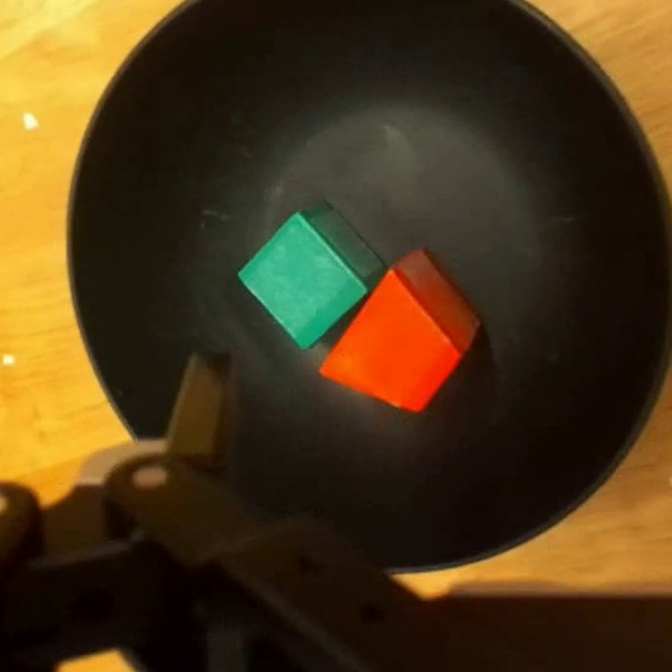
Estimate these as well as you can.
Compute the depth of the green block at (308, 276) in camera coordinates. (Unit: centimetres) Approximately 27.2 cm.
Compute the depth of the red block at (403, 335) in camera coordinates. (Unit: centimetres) Approximately 25.7 cm.
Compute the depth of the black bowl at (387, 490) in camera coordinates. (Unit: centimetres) Approximately 28.1 cm.
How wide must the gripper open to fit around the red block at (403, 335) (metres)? About 0.033 m, judging by the image.
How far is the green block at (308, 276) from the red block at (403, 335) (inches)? approx 1.4 in
